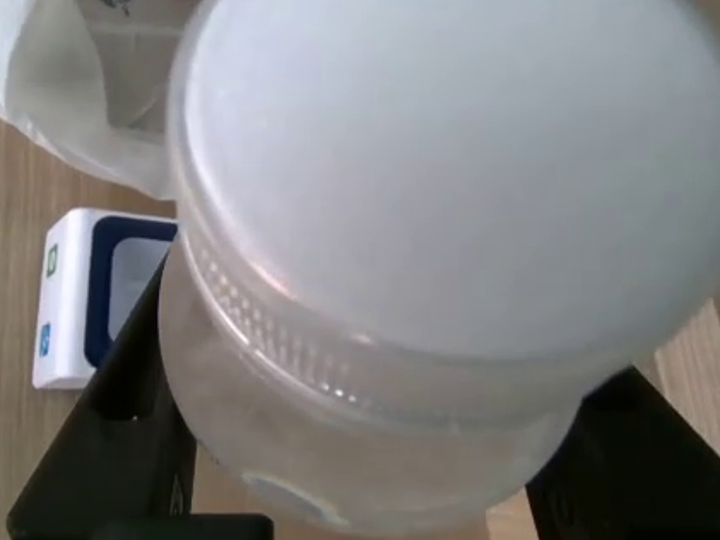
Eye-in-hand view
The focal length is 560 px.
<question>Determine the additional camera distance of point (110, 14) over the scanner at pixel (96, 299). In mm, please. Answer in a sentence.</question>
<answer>Point (110, 14) sits 110 millimeters further back.</answer>
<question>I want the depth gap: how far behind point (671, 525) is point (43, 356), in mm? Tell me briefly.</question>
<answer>by 216 millimeters</answer>
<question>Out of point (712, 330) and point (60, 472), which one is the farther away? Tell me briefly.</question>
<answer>Looks like point (712, 330).</answer>
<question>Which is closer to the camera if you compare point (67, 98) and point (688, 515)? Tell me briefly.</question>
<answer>Point (688, 515), I think.</answer>
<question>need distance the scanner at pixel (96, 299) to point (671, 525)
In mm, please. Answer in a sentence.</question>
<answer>The distance is about 271 millimeters.</answer>
